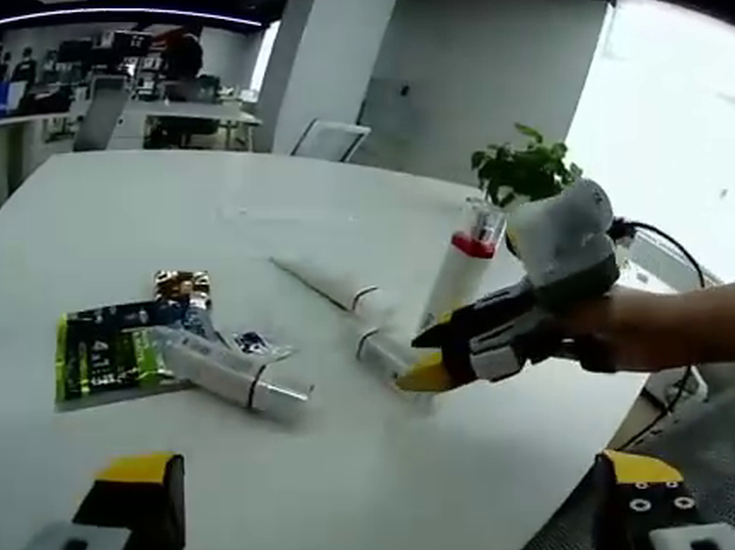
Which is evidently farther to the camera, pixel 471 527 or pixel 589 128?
pixel 589 128

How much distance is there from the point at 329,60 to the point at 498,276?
270.7 cm

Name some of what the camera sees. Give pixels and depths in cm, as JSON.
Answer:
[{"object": "white round table", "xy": [179, 213], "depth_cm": 53.8}, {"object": "potted plant", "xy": [524, 166], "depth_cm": 97.6}]

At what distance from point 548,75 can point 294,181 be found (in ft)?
8.171

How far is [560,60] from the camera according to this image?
7.060 ft

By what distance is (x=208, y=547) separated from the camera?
0.148m

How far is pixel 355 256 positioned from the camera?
56.0cm

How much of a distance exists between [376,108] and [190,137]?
199.6 cm

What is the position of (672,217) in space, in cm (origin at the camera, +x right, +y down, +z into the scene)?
(199.1, -42.4, 171.7)

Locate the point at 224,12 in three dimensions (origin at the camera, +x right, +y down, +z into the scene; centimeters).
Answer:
(-245.9, -440.3, 448.1)

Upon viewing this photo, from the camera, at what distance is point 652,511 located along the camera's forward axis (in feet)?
0.176

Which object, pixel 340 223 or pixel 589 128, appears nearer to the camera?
pixel 340 223

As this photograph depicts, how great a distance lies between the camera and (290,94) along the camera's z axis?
259.9 centimetres

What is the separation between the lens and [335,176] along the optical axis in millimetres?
1054

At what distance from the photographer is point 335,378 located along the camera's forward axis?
1.016 feet

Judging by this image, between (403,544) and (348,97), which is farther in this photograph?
(348,97)

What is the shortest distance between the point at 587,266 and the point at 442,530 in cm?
20.1

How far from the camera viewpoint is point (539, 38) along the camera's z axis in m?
2.236
